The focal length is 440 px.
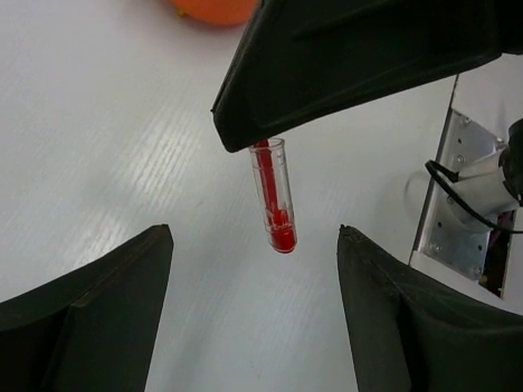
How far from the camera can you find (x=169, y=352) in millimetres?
371

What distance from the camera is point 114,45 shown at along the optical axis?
0.424m

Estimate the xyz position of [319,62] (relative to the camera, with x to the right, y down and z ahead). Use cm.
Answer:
(1.6, -3.7, 11.9)

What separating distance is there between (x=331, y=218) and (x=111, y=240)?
0.218 metres

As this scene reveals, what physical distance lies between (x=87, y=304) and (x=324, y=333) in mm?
367

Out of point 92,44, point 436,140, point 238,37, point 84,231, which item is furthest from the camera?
point 436,140

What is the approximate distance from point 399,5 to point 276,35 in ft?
0.111

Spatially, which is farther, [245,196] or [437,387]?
[245,196]

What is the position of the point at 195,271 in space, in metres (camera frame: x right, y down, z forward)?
(-0.059, 0.068, 0.396)

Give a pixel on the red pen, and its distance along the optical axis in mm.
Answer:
(275, 206), 135 mm

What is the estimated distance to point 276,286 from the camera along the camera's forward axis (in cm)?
41.8

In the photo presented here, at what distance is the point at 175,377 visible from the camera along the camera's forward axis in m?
0.368

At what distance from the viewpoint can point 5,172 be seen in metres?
0.362

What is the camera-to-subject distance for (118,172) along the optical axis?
0.395 metres

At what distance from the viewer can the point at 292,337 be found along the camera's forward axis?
0.411 m

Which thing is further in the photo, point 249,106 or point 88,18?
point 88,18

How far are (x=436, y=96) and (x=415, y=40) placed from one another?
486mm

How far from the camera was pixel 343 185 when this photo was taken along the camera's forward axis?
475 millimetres
